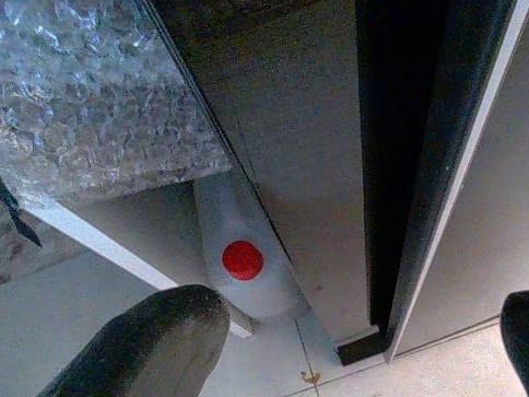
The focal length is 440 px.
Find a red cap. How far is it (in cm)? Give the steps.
Position in the image: (243, 260)
Edge pixels: (228, 246), (256, 274)
Span in pixels = √((256 − 228)² + (274 − 246)²) = 40 px
Actual span ≈ 4.7 cm
Depth = focal length × actual span / span in pixels = 440 × 4.7 / 40 = 51.7 cm
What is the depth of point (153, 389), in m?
0.071
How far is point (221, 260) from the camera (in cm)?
52.7
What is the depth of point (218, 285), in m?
0.544
